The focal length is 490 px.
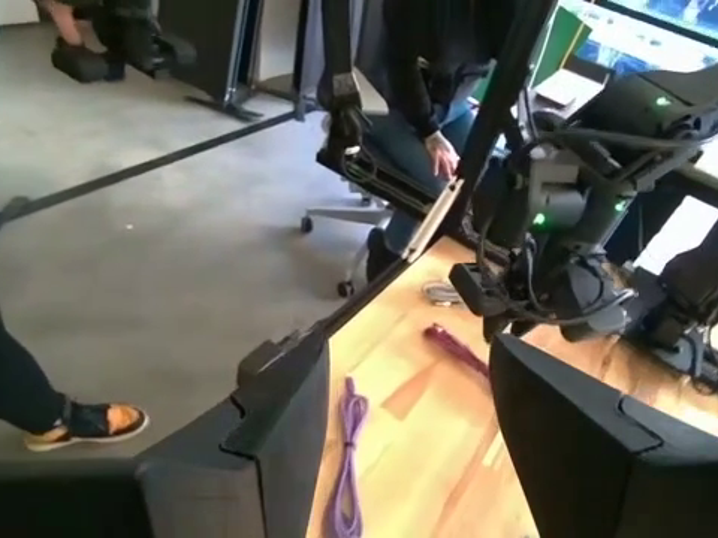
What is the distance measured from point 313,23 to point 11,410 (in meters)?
2.458

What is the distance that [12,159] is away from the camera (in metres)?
2.046

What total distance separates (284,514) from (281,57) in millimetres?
3344

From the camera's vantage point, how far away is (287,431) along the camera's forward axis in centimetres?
7.0

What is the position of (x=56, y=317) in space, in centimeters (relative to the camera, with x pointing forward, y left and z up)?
(152.0, 94.1, -15.1)

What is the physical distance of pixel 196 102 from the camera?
2761 mm

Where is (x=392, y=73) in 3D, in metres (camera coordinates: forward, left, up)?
(1.522, -0.107, 0.614)

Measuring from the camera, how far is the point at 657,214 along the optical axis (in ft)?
3.269

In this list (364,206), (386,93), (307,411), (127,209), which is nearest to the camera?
(307,411)

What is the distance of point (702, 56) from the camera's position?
2.870 meters

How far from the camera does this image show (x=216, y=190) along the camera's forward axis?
2.182 metres

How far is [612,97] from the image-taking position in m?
0.367

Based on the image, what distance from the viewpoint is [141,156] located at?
2261 mm

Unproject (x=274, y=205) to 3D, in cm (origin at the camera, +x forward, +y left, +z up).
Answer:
(218.0, 37.6, 28.4)

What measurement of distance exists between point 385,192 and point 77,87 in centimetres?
245.6

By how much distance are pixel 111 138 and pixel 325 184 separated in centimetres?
103.6

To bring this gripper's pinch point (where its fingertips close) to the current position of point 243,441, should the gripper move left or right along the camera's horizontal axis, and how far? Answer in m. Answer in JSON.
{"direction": "left", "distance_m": 0.028}

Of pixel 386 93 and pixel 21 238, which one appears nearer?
pixel 386 93

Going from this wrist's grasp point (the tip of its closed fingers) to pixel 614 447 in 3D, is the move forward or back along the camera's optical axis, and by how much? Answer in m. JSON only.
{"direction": "back", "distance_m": 0.048}

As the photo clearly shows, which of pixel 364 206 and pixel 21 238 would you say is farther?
pixel 364 206

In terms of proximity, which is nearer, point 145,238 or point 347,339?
point 347,339

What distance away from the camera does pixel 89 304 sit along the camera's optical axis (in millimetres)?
1585

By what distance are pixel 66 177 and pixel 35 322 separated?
2.637 ft

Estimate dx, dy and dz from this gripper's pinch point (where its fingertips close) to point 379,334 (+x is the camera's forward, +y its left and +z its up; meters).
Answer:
(0.527, -0.014, -0.066)

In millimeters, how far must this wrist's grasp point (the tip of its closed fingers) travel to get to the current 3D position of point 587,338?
367

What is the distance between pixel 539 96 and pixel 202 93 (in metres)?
2.190

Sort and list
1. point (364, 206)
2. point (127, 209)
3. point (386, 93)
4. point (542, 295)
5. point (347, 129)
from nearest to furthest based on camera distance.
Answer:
point (542, 295) → point (347, 129) → point (386, 93) → point (127, 209) → point (364, 206)
